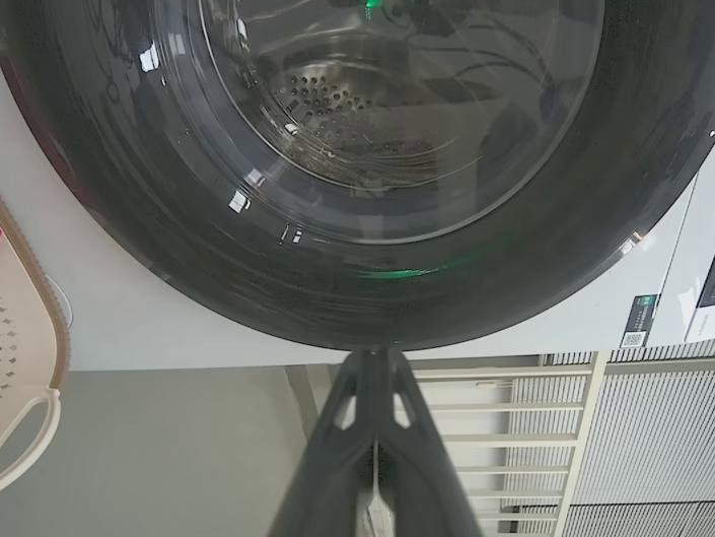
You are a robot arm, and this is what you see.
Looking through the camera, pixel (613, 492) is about 2.07 meters away.
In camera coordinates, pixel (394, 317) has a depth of 0.45 meters.
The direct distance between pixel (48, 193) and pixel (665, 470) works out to 2.42 meters.
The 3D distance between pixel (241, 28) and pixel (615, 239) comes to 0.32 meters.
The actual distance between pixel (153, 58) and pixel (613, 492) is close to 2.43 meters.
